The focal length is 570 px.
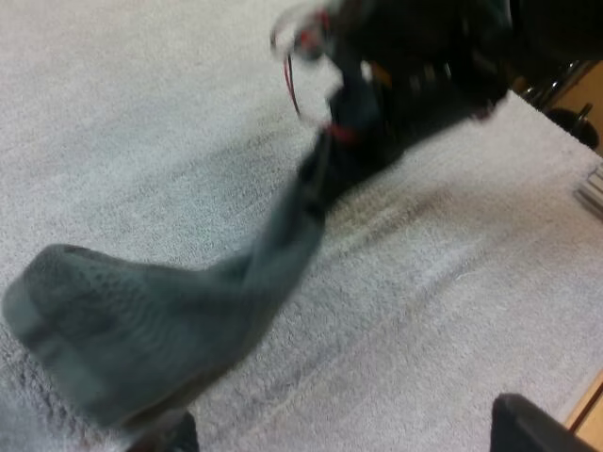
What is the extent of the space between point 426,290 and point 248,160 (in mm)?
176

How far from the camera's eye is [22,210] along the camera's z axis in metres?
0.402

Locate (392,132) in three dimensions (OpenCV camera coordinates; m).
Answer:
(0.046, -0.061, 0.335)

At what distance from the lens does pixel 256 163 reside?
0.467m

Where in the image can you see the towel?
(142, 330)

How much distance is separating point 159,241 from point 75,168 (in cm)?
8.6

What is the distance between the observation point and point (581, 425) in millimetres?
414

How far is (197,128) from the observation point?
0.472 metres

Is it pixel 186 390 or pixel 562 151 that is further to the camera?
pixel 562 151

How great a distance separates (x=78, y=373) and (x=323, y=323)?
6.40 inches

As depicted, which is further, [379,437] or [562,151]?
[562,151]

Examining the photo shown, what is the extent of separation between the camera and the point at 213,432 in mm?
357

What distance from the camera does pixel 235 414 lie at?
14.37 inches

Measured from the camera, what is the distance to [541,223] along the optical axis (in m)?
0.504

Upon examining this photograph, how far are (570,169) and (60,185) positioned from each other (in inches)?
17.50

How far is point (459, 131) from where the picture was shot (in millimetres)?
537

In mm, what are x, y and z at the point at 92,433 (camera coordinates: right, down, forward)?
(-130, 116, 341)
